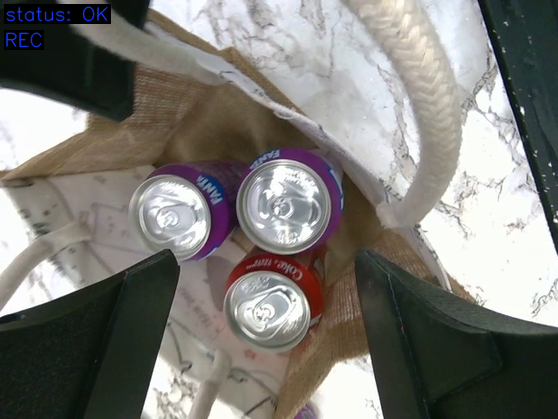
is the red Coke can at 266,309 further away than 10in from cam No.
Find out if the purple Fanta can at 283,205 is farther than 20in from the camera No.
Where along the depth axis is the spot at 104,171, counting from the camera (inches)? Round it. 10in.
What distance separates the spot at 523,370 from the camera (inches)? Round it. 2in.
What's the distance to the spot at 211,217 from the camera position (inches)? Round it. 8in.
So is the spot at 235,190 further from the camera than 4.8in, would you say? Yes.
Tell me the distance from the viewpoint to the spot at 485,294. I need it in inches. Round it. 12in.
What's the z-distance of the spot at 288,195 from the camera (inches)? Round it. 8in.
